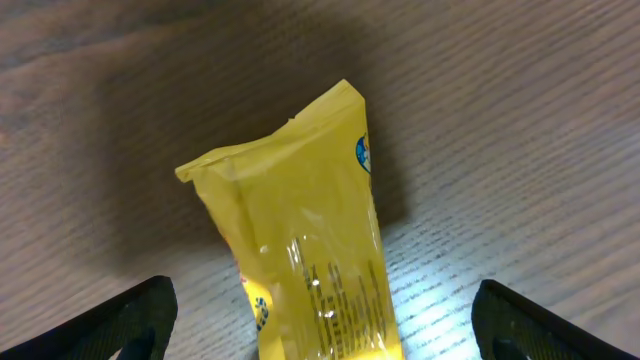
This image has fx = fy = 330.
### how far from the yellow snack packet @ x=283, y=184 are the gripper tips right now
3.4 cm away.

